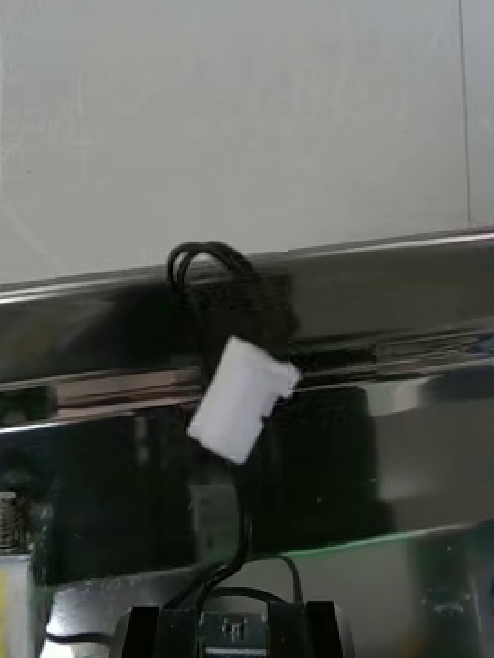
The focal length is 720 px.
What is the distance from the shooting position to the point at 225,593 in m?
0.131

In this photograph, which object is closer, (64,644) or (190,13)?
(190,13)

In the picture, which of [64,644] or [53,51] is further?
[64,644]

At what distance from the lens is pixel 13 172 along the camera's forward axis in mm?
110

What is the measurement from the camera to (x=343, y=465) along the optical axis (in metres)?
0.127

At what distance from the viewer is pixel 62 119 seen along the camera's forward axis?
10.9 centimetres

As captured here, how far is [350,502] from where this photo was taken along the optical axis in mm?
129

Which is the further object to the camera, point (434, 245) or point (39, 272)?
point (39, 272)

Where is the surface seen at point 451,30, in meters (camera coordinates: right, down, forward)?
(0.032, -0.047, 0.111)

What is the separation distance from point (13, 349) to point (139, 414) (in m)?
0.038

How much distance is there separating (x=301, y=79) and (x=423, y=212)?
30mm

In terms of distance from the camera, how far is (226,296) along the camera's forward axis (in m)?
0.086

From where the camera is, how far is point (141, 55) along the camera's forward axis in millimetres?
108

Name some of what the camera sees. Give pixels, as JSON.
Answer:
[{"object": "white plug", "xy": [245, 396]}]

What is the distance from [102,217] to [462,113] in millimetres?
60

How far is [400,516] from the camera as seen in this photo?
0.131 metres

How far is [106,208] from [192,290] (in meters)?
0.035

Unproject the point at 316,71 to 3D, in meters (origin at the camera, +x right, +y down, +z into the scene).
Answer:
(0.011, -0.040, 0.111)
